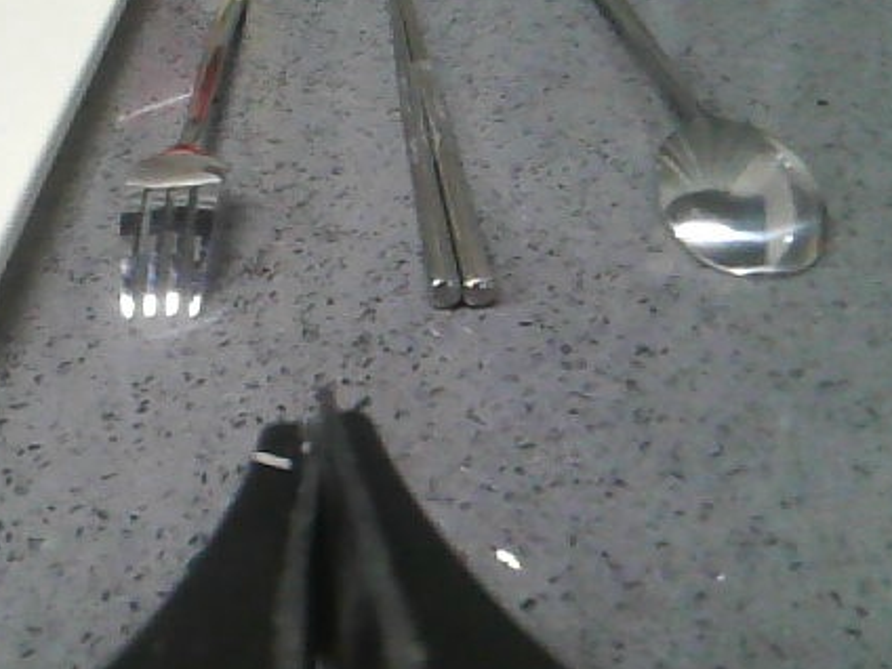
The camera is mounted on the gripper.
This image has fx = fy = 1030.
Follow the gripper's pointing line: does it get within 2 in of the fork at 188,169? Yes
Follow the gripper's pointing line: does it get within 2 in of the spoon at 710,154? No
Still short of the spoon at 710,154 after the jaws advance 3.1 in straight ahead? Yes
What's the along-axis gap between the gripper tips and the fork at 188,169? That'd be 14.0 cm.
